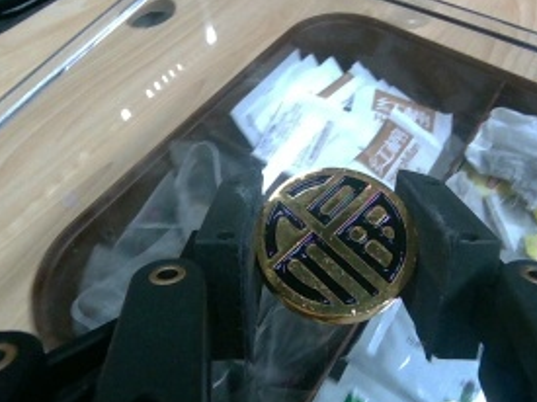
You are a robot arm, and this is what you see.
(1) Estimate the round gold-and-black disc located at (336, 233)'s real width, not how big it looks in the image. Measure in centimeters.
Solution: 3.4 cm
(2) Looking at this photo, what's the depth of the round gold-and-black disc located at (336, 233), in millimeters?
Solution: 92 mm
